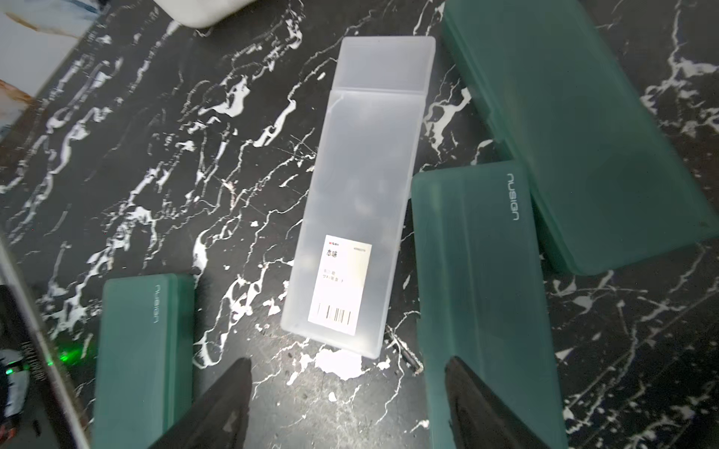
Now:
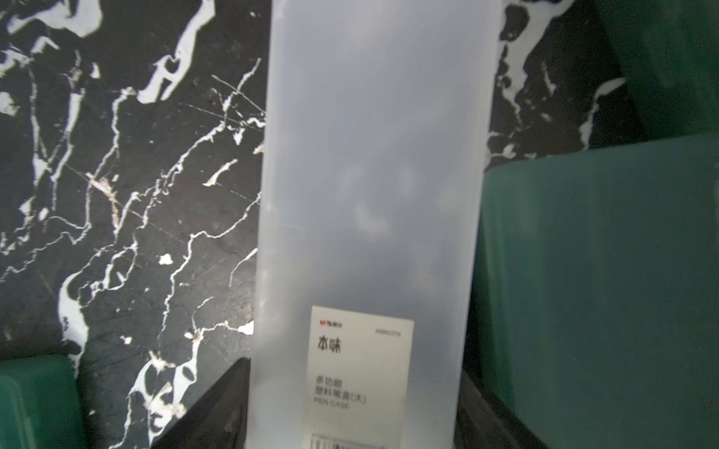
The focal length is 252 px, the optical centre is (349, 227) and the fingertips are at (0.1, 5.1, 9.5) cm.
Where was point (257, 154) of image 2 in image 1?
[308, 171]
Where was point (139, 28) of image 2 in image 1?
[259, 113]
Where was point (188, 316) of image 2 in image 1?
[262, 254]
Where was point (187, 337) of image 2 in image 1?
[259, 266]
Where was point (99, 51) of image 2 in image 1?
[239, 123]
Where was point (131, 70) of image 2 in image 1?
[252, 132]
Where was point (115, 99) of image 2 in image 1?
[242, 145]
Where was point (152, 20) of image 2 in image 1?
[265, 110]
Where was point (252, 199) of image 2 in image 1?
[302, 194]
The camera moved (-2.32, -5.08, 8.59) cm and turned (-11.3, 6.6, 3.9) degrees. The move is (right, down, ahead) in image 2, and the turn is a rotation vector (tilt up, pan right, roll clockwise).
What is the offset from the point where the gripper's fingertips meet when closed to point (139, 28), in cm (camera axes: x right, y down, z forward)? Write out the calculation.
In image 1: (259, 113)
Lens distortion: small
With the camera's turn undone = (259, 113) rotated by (11.3, -6.6, -3.9) degrees = (200, 46)
Parallax in x = 200 - 139 = 61 px
Pixels from centre = 200 - 349 = -149 px
Depth = (focal length * move right - pixels from centre * move ahead) / parallax = (252 * (-2.32) - (-149) * 8.59) / 61 = (-584.64 - (-1279.91)) / 61 = 695.27 / 61 = 11.4 cm
Right of the camera ≈ -9.5 cm
Down from the camera ≈ -8.4 cm
From the fingertips = (right, down, depth) - fingertips = (-9.5, -8.4, 11.4) - (0.1, 5.1, 9.5) = (-9.6, -13.5, 1.9) cm
Between the fingers? no
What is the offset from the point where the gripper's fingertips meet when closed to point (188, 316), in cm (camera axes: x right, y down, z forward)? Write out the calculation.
In image 1: (262, 254)
Lens distortion: small
With the camera's turn undone = (262, 254) rotated by (11.3, -6.6, -3.9) degrees = (229, 211)
Parallax in y = 211 - 316 = -105 px
Pixels from centre = 211 - 227 = -16 px
Depth = (focal length * move down - pixels from centre * move ahead) / parallax = (252 * (-5.08) - (-16) * 8.59) / (-105) = (-1280.16 - (-137.44)) / (-105) = -1142.72 / (-105) = 10.9 cm
Right of the camera ≈ -6.9 cm
Down from the camera ≈ 3.6 cm
From the fingertips = (right, down, depth) - fingertips = (-6.9, 3.6, 10.9) - (0.1, 5.1, 9.5) = (-7.0, -1.5, 1.4) cm
Between the fingers? no
